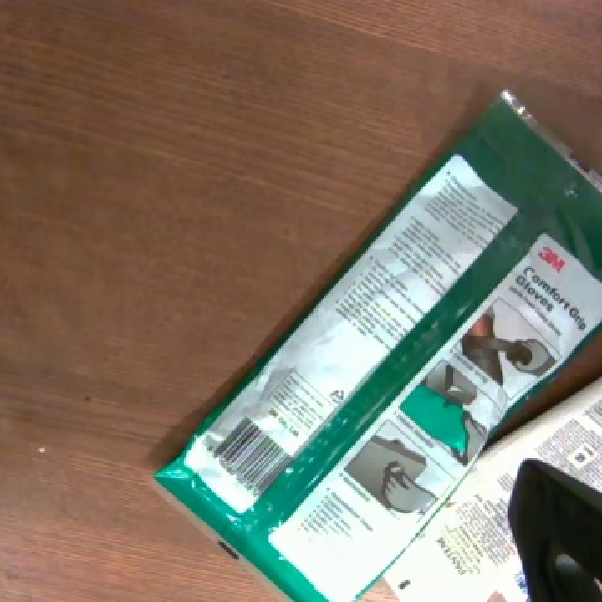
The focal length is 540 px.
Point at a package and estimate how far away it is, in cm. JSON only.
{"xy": [510, 256], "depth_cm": 31.8}
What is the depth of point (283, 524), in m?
0.320
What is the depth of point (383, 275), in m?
0.320
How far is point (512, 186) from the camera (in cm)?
32.1
